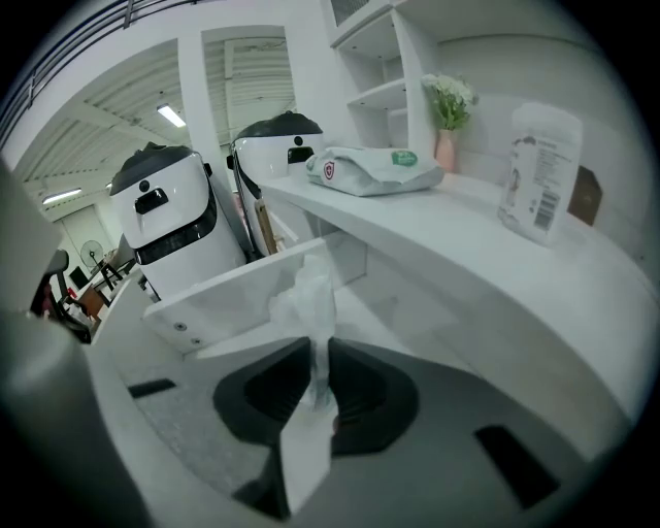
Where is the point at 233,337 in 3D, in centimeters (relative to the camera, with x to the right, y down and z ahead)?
(-11.1, 9.3, 16.9)

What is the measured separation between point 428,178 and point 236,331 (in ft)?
0.886

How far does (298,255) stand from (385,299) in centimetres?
12.4

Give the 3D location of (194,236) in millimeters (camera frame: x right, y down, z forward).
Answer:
(-641, -134, 644)

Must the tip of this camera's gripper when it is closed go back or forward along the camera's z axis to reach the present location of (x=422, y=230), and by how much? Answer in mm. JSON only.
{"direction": "back", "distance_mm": 34}

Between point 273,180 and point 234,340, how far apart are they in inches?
17.12

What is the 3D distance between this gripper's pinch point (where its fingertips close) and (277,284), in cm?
8.0

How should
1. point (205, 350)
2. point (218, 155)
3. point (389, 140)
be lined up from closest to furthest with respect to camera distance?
point (205, 350)
point (389, 140)
point (218, 155)

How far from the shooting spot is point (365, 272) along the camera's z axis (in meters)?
0.229

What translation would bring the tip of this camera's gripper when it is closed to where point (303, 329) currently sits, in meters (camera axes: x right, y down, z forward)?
(-0.007, -0.003, 0.005)

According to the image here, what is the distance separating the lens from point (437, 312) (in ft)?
0.412

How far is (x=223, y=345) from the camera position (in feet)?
0.522

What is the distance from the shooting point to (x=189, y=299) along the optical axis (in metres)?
0.124

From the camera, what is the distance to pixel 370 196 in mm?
128

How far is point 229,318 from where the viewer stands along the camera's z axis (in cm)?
15.6

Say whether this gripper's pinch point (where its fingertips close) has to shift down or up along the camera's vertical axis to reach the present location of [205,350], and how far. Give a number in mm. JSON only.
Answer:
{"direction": "down", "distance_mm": 56}

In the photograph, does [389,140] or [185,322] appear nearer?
[185,322]

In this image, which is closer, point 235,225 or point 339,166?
point 339,166

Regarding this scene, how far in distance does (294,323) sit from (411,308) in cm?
13.2

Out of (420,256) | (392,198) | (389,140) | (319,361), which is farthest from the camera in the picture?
(389,140)

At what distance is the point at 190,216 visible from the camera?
0.602 m

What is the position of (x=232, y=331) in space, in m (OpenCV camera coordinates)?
(-0.110, 0.083, 0.166)

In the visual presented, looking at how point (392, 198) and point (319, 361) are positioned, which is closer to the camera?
point (319, 361)

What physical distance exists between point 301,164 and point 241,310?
0.856 m

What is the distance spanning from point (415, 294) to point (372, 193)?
114 millimetres

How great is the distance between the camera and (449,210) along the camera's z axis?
0.305 ft

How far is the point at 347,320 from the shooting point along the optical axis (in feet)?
0.593
